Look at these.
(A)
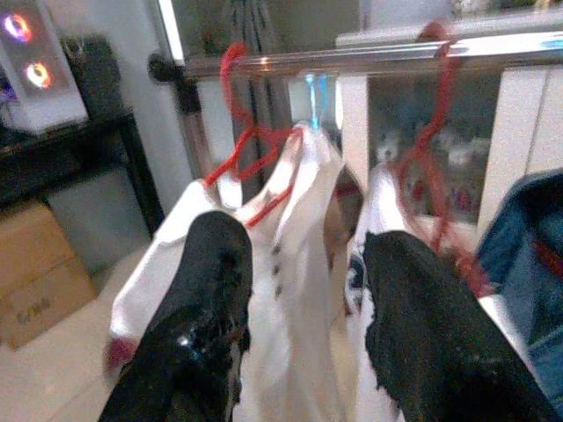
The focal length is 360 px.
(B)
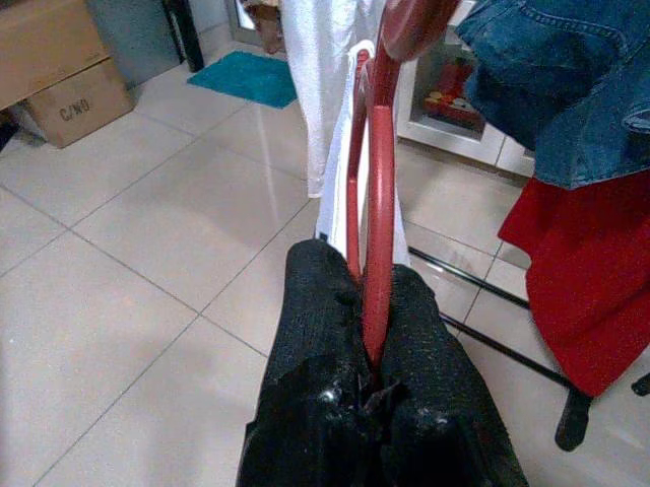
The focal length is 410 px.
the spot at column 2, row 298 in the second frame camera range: 1.028m
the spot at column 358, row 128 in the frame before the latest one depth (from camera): 0.794m
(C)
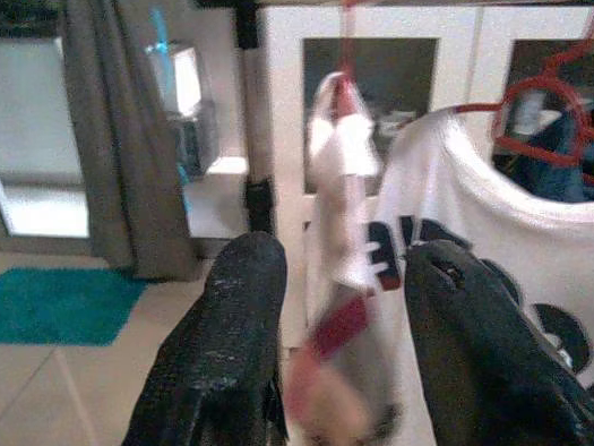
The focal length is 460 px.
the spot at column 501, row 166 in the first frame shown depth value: 0.630m
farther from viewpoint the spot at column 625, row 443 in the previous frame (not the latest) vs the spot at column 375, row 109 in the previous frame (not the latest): the spot at column 625, row 443 in the previous frame (not the latest)
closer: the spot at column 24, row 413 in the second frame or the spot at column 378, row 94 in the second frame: the spot at column 378, row 94 in the second frame
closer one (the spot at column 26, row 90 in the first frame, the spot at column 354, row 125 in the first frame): the spot at column 354, row 125 in the first frame
